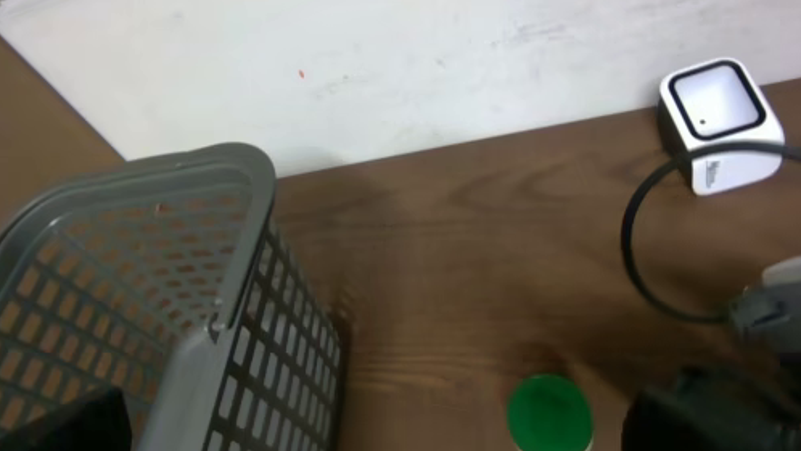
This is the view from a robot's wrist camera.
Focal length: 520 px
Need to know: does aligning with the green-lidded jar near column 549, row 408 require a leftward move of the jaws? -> no
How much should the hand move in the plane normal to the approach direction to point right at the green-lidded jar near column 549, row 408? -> It's 0.142 m right and 0.238 m down in the gripper's frame.
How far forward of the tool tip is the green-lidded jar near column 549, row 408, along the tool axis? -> Still 0.241 m.
